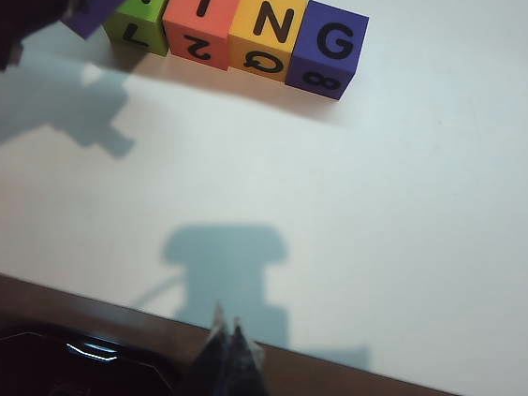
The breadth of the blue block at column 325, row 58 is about 0.05 m.
